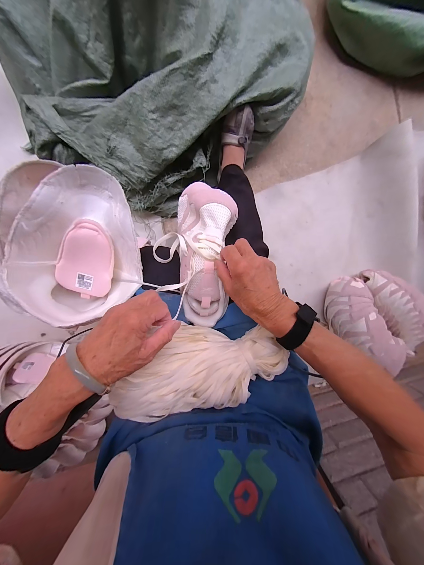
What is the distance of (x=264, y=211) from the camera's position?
71.4 centimetres

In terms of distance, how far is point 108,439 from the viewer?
321 millimetres

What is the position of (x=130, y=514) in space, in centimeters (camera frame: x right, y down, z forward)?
(-7.6, 21.7, 18.3)

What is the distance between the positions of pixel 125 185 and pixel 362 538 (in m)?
0.75

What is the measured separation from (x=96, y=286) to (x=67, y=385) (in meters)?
0.18

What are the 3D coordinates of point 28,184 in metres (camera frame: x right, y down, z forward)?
(-0.238, -0.127, 0.253)

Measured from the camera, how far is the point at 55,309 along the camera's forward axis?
0.30 meters

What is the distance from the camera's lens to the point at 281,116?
1.822ft

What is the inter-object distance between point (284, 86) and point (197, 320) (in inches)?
24.13

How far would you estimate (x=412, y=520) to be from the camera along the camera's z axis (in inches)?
6.60

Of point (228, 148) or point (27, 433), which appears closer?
point (27, 433)

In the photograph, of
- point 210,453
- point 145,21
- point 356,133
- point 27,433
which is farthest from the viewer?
point 356,133

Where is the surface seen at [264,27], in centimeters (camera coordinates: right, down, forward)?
(12.0, -58.9, 45.2)

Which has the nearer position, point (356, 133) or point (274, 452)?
point (274, 452)

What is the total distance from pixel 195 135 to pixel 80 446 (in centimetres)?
98.5

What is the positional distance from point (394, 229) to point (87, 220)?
93.2 centimetres

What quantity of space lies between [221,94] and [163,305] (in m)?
0.52

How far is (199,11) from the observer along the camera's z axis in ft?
1.37

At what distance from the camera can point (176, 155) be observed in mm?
520

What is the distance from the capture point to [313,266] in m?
0.74

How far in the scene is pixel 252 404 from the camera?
32.1cm

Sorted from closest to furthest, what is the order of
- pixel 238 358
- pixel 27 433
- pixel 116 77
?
pixel 27 433 < pixel 238 358 < pixel 116 77

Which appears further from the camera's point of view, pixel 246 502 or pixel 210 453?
pixel 210 453
